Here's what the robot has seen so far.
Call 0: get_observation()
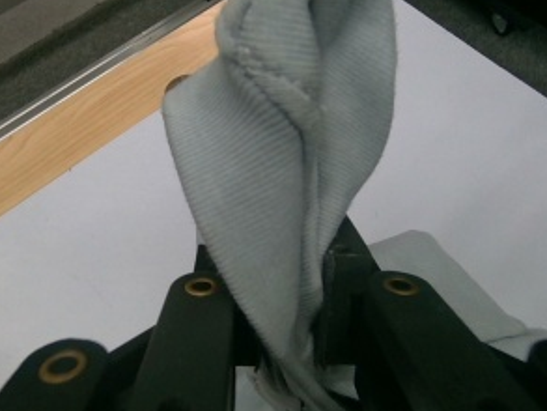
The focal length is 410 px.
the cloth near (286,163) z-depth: 7.3 cm
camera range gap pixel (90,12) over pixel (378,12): 121.6 cm
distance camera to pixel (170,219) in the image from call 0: 35.5 cm
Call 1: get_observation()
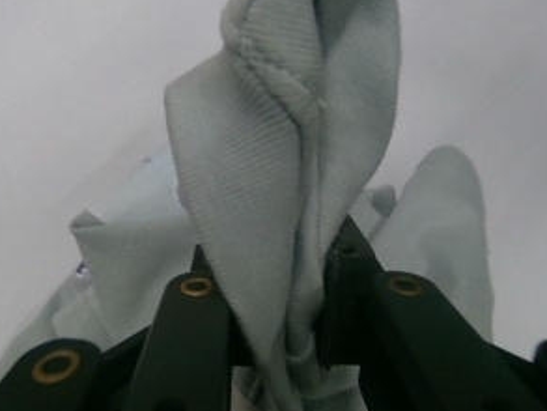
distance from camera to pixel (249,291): 7.4 cm
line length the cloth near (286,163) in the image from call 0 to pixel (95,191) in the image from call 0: 33.7 cm
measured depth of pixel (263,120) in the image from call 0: 7.0 cm
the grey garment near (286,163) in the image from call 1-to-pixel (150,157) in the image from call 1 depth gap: 15.3 cm
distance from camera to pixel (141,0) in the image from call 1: 26.8 cm
